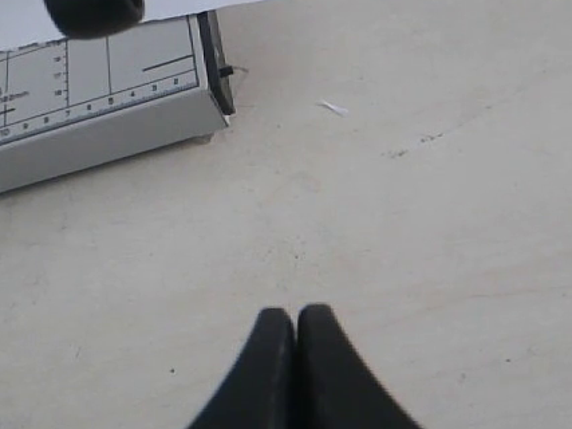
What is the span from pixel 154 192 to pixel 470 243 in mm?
145

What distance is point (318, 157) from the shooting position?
29.9cm

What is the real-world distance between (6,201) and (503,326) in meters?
0.237

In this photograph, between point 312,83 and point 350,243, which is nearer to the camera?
point 350,243

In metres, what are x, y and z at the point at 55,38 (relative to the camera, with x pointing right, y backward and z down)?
(-0.111, -0.317, -0.085)

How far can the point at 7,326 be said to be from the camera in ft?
0.978

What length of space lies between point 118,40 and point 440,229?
17.0cm

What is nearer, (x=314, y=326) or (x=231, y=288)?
(x=314, y=326)

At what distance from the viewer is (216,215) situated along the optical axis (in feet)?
0.978

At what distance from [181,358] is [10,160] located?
0.121 m

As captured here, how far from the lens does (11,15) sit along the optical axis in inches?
13.01

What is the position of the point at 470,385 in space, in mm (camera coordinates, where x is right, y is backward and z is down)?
(67, -244, 62)

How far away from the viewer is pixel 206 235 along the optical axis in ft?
0.968

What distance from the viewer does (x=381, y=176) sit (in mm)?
288

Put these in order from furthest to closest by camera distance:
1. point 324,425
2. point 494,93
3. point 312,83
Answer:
point 312,83 > point 494,93 > point 324,425

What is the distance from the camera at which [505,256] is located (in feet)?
0.856

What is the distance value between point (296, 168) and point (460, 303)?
93 millimetres

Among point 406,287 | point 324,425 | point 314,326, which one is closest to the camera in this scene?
point 324,425

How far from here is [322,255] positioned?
10.95 inches

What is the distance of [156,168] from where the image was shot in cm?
31.7

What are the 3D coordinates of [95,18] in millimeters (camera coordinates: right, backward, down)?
(-39, -135, -40)

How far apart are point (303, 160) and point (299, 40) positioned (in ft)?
0.231

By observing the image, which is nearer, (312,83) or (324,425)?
(324,425)
